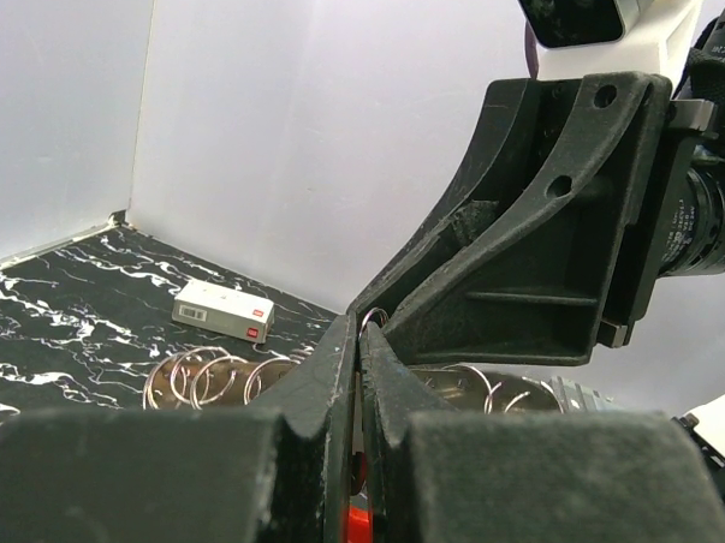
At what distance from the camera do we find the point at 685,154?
0.158 metres

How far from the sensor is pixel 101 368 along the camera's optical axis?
0.467 metres

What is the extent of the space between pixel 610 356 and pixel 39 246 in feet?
2.682

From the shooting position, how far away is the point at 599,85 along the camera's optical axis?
15.6 cm

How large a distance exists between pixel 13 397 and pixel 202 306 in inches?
8.02

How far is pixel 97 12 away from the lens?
1.957 ft

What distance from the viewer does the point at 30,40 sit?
52.8 centimetres

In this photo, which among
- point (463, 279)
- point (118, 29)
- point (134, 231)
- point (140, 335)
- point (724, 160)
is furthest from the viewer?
point (134, 231)

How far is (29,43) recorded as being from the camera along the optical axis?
0.528 m

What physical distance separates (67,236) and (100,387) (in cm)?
33.0

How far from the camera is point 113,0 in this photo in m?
0.611

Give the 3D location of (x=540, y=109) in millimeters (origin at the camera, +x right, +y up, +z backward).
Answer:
(70, 64, -185)

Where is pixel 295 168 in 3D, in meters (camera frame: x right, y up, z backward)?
(-0.099, 0.151, -0.693)

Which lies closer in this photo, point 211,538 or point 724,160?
point 211,538

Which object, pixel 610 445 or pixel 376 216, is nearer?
pixel 610 445

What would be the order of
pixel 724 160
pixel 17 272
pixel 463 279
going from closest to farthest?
pixel 463 279
pixel 724 160
pixel 17 272

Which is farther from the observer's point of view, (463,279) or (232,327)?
(232,327)

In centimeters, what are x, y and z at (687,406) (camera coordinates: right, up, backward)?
(47.8, -19.9, -68.4)

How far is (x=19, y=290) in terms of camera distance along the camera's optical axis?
0.535 meters

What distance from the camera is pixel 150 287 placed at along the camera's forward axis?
0.619 meters

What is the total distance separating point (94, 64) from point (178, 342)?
0.395 metres

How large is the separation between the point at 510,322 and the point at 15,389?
447 millimetres

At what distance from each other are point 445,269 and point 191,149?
671 millimetres
